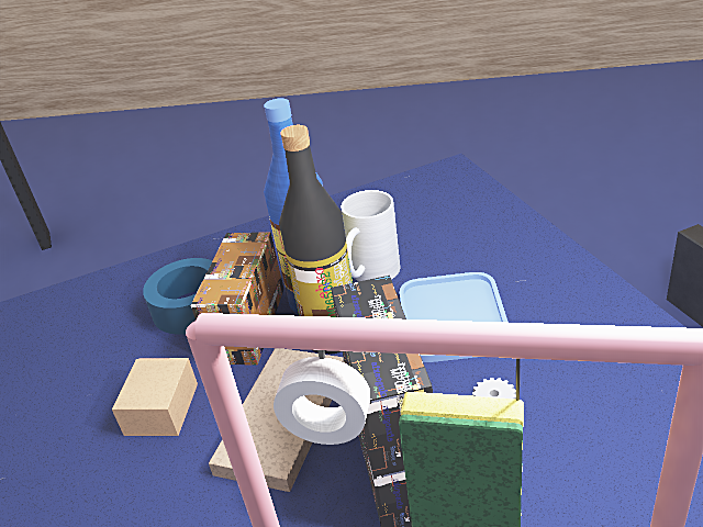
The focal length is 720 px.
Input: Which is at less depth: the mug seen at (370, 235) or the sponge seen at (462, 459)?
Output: sponge
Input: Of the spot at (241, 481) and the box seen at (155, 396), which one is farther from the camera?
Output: box seen at (155, 396)
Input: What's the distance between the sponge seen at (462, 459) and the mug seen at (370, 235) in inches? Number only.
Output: 23.7
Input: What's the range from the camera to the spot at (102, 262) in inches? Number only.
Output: 111.2
